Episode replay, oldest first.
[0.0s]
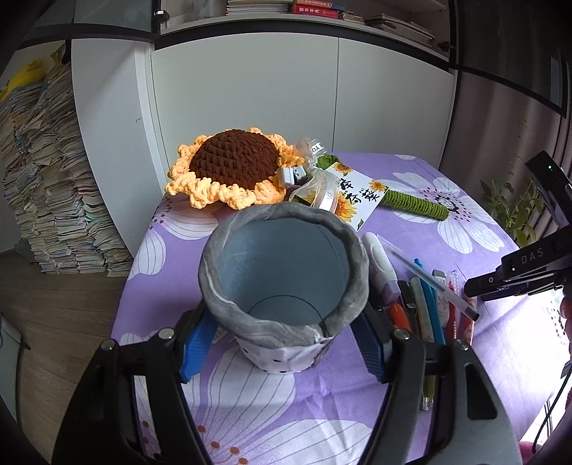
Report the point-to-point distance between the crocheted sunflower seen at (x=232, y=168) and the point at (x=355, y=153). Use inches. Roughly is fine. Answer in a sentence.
A string stretched from the crocheted sunflower seen at (x=232, y=168) to the point at (x=355, y=153) would measure 12 inches.
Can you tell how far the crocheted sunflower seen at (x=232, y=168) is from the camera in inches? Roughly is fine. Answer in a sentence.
From the viewpoint of this photo, the crocheted sunflower seen at (x=232, y=168) is 10 inches away.
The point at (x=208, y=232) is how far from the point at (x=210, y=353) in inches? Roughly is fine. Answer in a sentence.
The vector from the point at (x=210, y=353) to the point at (x=208, y=232) has a length of 6 inches.
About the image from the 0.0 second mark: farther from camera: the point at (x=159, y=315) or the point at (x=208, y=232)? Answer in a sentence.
From the camera's viewpoint, the farther of the point at (x=159, y=315) and the point at (x=208, y=232) is the point at (x=208, y=232).
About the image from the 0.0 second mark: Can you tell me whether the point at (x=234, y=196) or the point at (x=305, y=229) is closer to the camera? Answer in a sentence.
Of the two, the point at (x=234, y=196) and the point at (x=305, y=229), the one nearest the camera is the point at (x=305, y=229).
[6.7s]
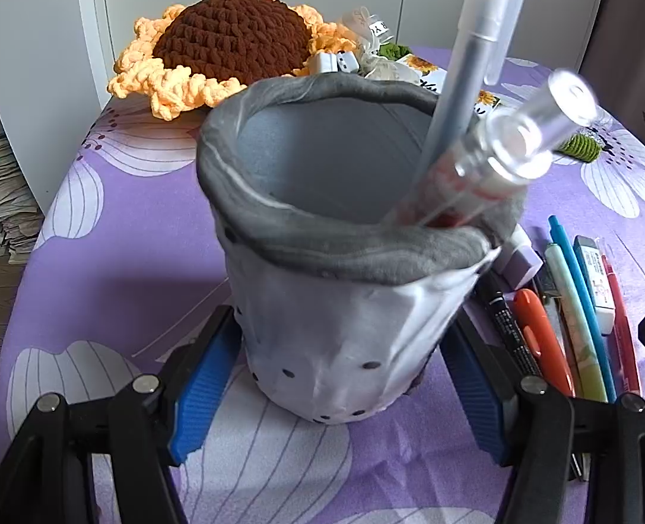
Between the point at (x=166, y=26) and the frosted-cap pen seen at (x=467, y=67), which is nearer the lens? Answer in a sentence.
Weighing the frosted-cap pen seen at (x=467, y=67) against the point at (x=166, y=26) for camera distance, the nearer is the frosted-cap pen seen at (x=467, y=67).
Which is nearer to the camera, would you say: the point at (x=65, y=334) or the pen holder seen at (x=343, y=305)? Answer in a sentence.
Of the point at (x=65, y=334) and the pen holder seen at (x=343, y=305), the shallower in depth is the pen holder seen at (x=343, y=305).
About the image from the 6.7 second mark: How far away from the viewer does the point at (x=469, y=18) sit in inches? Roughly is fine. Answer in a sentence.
The estimated depth of the point at (x=469, y=18) from the camera is 2 inches.
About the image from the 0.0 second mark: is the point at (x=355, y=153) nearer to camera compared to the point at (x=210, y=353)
Nope
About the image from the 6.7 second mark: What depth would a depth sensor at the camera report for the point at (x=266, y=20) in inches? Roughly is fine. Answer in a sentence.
The picture puts the point at (x=266, y=20) at a depth of 9 inches.
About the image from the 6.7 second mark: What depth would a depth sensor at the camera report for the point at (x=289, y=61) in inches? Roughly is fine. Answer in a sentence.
Looking through the camera, the point at (x=289, y=61) is about 9 inches away.
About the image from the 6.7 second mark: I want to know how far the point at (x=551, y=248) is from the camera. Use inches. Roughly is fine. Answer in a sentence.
The camera is separated from the point at (x=551, y=248) by 7 inches.
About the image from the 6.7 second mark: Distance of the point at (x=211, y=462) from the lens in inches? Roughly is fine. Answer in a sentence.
The scene depth at the point at (x=211, y=462) is 4 inches.
